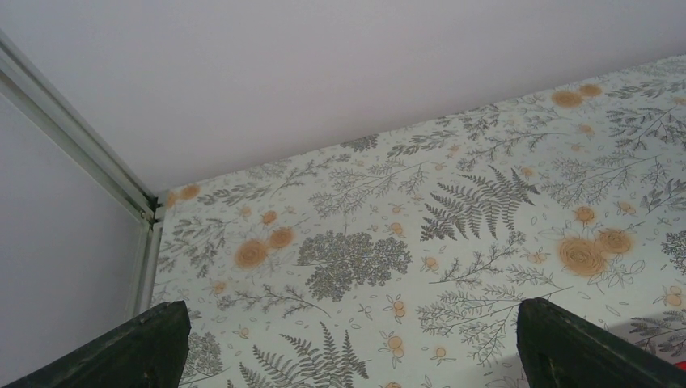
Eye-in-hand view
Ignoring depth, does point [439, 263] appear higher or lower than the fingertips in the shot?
higher
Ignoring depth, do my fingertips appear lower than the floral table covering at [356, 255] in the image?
yes
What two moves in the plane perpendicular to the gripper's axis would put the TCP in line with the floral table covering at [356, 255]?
0.8cm right / 16.3cm down
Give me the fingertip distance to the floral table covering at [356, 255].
31.0cm
